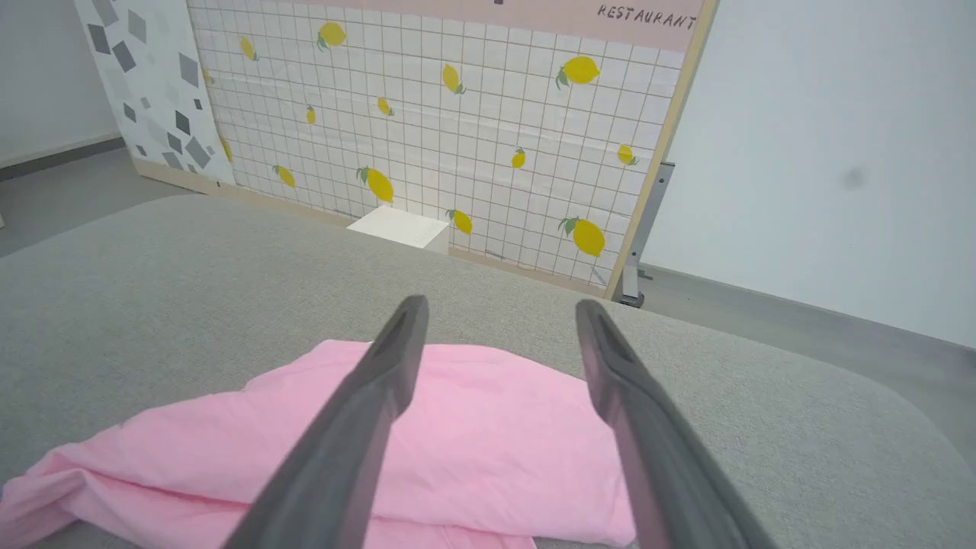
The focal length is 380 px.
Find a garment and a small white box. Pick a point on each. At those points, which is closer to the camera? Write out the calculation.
Garment: pixel (503, 475), depth ≈ 23.8 cm
Small white box: pixel (405, 227), depth ≈ 101.3 cm
Depths: 23.8 < 101.3
Closer to the camera: garment
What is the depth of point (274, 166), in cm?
116.1
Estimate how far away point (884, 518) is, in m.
0.263
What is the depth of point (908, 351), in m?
0.965
